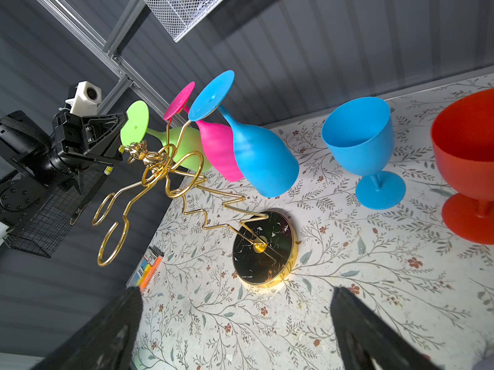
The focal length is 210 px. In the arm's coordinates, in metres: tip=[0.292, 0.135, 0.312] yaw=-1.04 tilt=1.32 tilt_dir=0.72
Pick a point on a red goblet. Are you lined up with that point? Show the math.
Red goblet: pixel (479, 152)
Spot straight below the gripper: (372, 364)
Error right in the picture ≈ 0.198 m
Error up in the picture ≈ 0.152 m
Picture right, in the arm's axes = (cos(yaw), sin(yaw)) = (cos(-1.04), sin(-1.04)) = (0.506, -0.862)
Picture up, in the arm's axes = (-sin(yaw), cos(yaw)) = (0.862, 0.506)
Move = error right · picture right + error up · picture up = 0.198 · (0.506, -0.862) + 0.152 · (0.862, 0.506) = (0.231, -0.094) m
New position = tip + move = (0.292, 0.135) + (0.231, -0.094) = (0.523, 0.041) m
Length of the move = √(0.231² + (-0.094)²) = 0.249 m
Lined up (within 0.02 m)? 0.249 ≥ 0.02, so no
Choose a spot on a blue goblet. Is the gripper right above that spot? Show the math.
Blue goblet: pixel (357, 130)
Spot straight below the gripper: (372, 364)
Error right in the picture ≈ 0.112 m, ignoring height (the point only appears left of the landing spot because of the viewpoint)
Error up in the picture ≈ 0.248 m
Picture right, in the arm's axes = (cos(yaw), sin(yaw)) = (cos(-1.04), sin(-1.04)) = (0.506, -0.862)
Picture up, in the arm's axes = (-sin(yaw), cos(yaw)) = (0.862, 0.506)
Move = error right · picture right + error up · picture up = 0.112 · (0.506, -0.862) + 0.248 · (0.862, 0.506) = (0.270, 0.029) m
New position = tip + move = (0.292, 0.135) + (0.270, 0.029) = (0.562, 0.164) m
Length of the move = √(0.270² + 0.029²) = 0.272 m
Lined up (within 0.02 m)? 0.272 ≥ 0.02, so no
